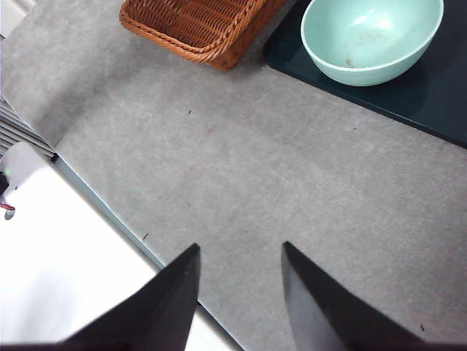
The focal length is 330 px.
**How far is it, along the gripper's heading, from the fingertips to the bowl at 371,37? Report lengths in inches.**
11 inches

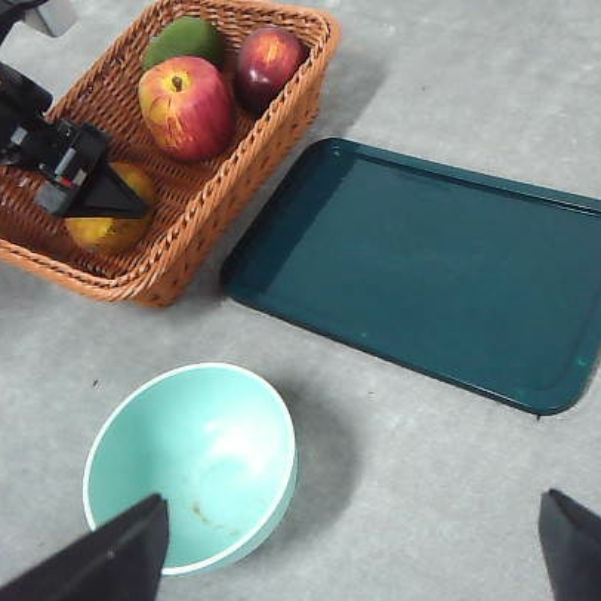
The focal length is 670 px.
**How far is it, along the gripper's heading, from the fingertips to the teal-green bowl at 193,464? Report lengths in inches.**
10 inches

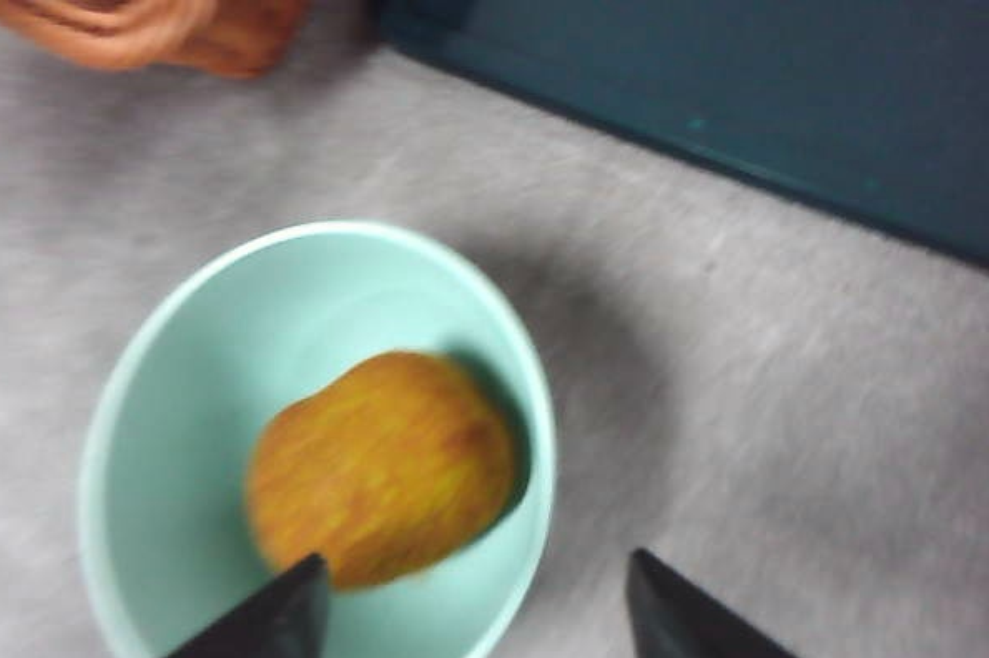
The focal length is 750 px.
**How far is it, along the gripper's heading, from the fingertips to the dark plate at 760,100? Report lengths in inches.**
5 inches

